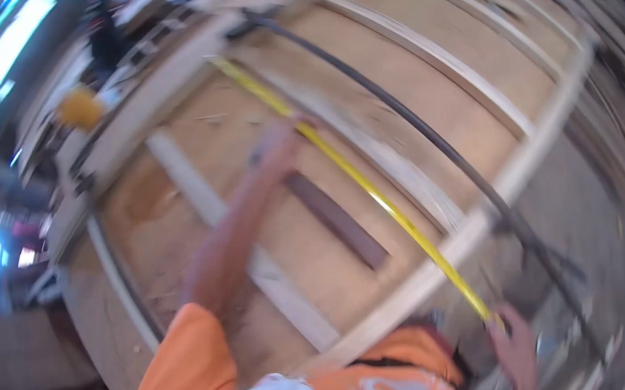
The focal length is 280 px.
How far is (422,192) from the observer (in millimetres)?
444

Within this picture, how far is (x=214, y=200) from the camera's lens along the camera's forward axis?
51.2 centimetres

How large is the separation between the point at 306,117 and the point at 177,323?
1.365 feet

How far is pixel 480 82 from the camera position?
488mm

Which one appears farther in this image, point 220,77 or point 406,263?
point 220,77

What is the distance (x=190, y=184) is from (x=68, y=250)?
0.567 metres

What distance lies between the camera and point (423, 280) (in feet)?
1.327

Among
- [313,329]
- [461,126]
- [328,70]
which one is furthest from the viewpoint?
[328,70]

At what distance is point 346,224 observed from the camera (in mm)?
455

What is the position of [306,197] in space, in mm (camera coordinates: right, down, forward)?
(-10, 5, 499)

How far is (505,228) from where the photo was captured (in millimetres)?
387

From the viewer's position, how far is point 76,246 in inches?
24.06

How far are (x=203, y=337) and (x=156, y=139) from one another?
50.3 centimetres

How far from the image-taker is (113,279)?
0.473 meters

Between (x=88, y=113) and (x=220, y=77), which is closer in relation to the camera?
(x=220, y=77)

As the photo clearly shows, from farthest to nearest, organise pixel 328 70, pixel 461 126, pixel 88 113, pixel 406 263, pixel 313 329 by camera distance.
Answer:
1. pixel 88 113
2. pixel 328 70
3. pixel 461 126
4. pixel 406 263
5. pixel 313 329

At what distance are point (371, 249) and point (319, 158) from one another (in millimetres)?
202

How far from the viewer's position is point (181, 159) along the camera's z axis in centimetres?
55.7

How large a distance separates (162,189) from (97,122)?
59.8 centimetres

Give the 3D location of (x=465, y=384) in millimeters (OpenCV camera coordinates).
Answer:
(316, 369, 390)

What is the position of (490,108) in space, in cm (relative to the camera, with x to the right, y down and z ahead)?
(38.4, -19.8, 48.4)

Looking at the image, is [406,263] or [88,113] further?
[88,113]

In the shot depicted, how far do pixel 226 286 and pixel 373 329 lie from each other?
0.783ft
